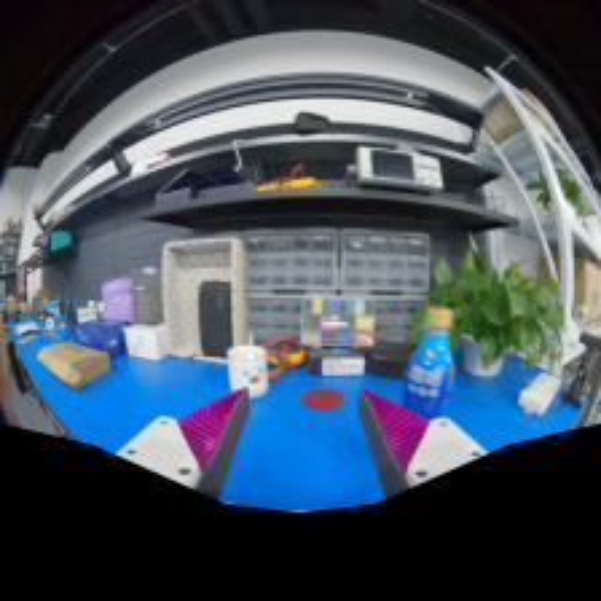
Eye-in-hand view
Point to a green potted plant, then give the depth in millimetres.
(497,309), 331mm
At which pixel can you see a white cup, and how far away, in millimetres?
(248,368), 432mm
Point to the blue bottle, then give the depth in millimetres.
(430,366), 244mm
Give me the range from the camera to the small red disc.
Approx. 456mm
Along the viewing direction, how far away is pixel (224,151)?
Approx. 609mm
